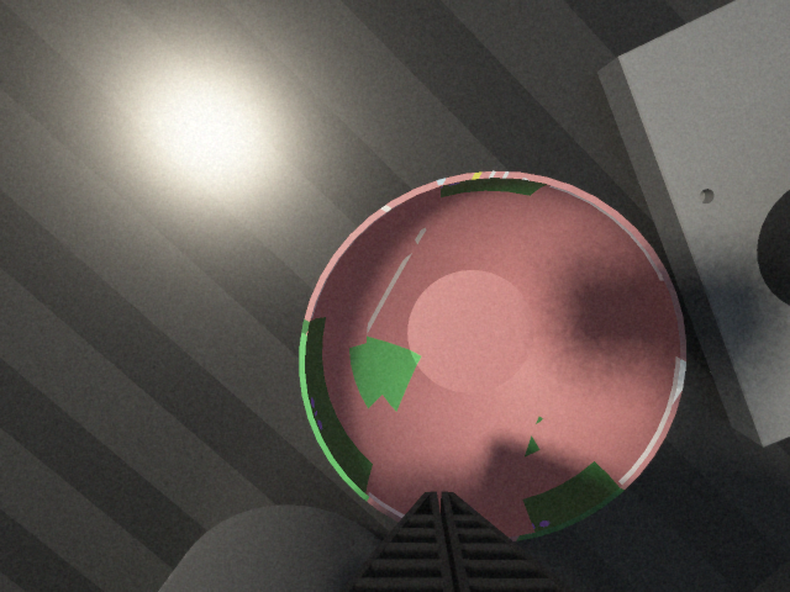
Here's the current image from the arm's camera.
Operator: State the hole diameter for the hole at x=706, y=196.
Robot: 0.4 centimetres
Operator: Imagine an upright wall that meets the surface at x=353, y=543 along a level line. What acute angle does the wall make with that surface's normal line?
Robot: 87°
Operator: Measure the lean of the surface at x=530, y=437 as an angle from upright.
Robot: 41°
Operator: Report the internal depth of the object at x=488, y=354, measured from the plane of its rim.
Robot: 4.0 centimetres
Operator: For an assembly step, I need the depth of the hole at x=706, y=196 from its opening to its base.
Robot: 0.5 centimetres
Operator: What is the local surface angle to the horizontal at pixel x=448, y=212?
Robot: 56°
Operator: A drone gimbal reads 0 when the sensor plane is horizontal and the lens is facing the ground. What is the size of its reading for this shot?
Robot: 9°
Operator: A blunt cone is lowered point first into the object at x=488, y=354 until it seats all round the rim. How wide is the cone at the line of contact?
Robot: 9.8 centimetres
